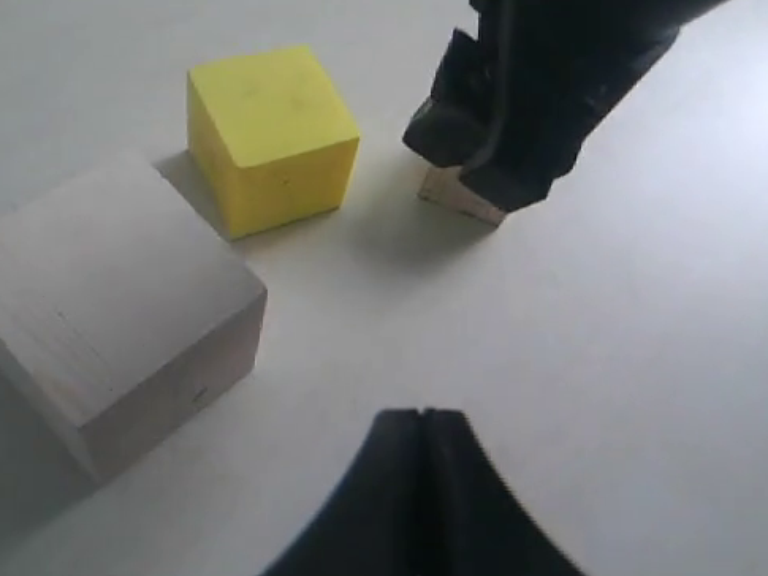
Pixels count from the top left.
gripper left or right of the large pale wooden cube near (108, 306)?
Right
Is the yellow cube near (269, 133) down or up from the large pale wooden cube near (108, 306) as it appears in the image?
Up
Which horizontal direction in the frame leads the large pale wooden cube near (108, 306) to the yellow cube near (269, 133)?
Right
